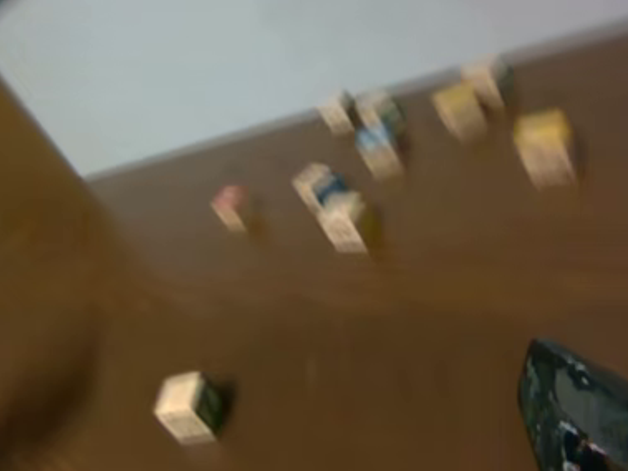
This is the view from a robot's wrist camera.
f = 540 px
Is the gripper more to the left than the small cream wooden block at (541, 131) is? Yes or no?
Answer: yes
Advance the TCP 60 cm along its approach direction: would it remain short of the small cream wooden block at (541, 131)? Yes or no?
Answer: no
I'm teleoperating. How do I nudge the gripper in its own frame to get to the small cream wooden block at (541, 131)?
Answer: 20.8 cm to the right, then 4.8 cm down, then 29.1 cm forward
